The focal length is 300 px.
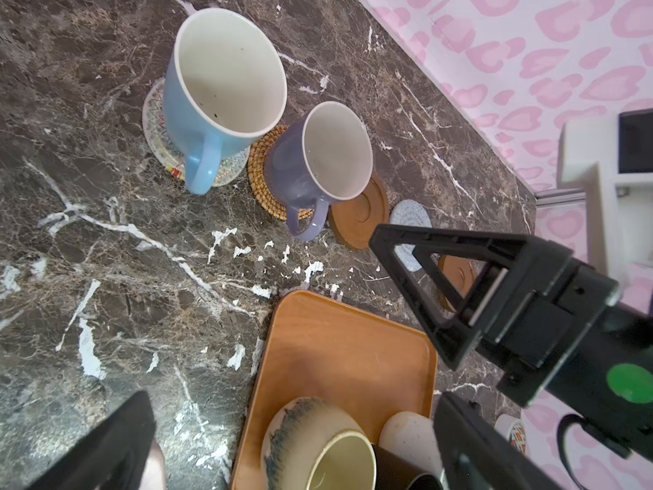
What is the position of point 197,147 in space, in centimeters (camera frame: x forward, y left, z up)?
(21.0, 9.7, 6.8)

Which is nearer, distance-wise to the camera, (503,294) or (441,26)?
(503,294)

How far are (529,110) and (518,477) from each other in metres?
0.726

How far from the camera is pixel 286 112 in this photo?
14.00 inches

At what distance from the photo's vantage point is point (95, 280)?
22.6cm

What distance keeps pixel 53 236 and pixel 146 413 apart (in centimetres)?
21.1

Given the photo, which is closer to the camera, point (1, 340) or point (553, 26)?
point (1, 340)

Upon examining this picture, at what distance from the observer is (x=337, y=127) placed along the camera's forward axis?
30.2 centimetres

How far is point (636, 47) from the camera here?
0.494 metres

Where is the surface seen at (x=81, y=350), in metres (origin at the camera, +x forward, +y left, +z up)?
(0.218, 0.198, -0.080)

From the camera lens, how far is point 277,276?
33.5 centimetres

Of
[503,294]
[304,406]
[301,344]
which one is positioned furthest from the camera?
[301,344]

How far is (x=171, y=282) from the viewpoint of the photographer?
0.264 meters

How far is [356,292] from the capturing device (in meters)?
0.413

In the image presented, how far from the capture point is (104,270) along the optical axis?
0.230 meters

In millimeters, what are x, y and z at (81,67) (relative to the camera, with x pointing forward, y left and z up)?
(225, 208, 141)

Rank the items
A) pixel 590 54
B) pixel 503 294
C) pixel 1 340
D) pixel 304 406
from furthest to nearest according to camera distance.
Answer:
pixel 590 54 > pixel 304 406 > pixel 1 340 > pixel 503 294

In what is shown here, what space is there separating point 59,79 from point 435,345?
1.073ft

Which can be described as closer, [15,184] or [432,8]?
[15,184]

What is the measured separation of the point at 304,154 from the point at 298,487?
0.838 ft

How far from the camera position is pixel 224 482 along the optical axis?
11.29 inches

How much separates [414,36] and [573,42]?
0.768 ft

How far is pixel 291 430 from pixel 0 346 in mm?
235
